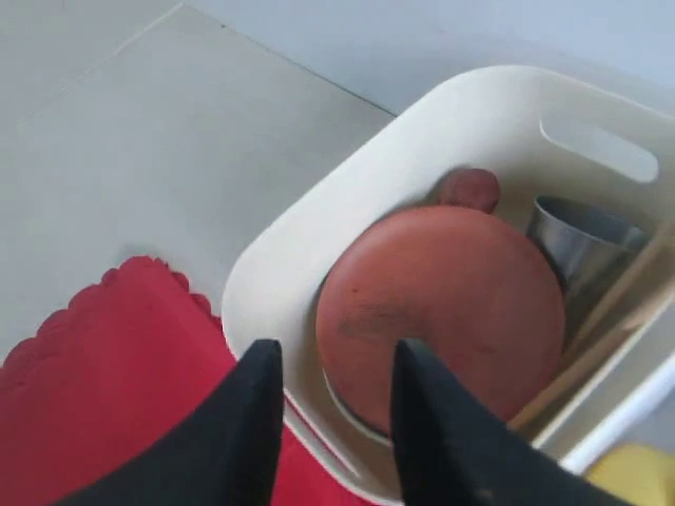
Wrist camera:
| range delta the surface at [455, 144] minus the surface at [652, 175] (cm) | 5 |
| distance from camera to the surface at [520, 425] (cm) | 25 |
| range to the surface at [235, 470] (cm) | 7 |
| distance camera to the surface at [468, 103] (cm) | 34 |
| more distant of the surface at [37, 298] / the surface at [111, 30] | surface at [111, 30] |
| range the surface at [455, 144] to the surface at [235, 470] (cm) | 32 |
